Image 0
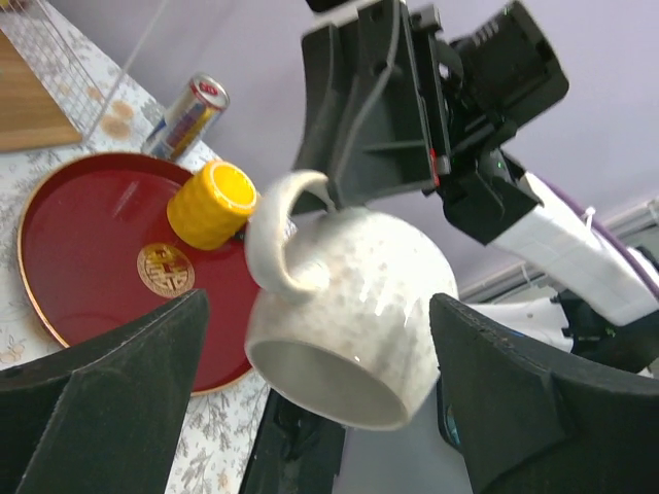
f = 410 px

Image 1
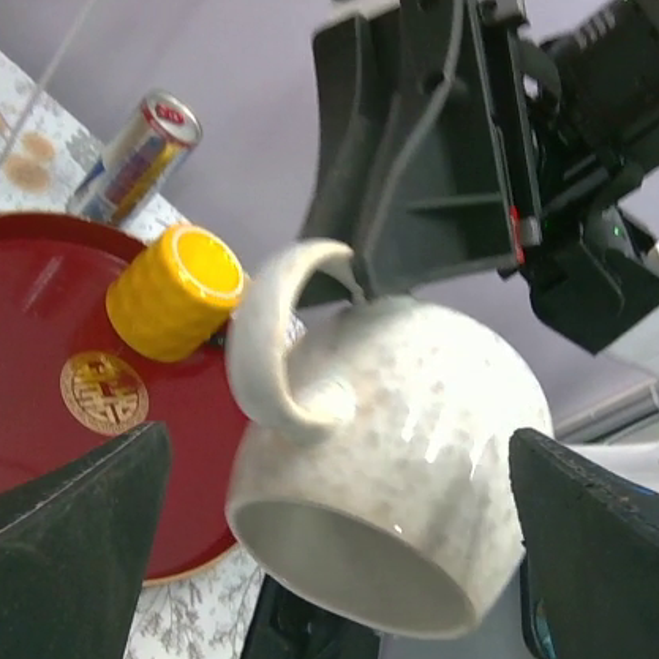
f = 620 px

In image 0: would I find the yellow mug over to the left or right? Left.
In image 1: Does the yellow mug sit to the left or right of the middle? Left.
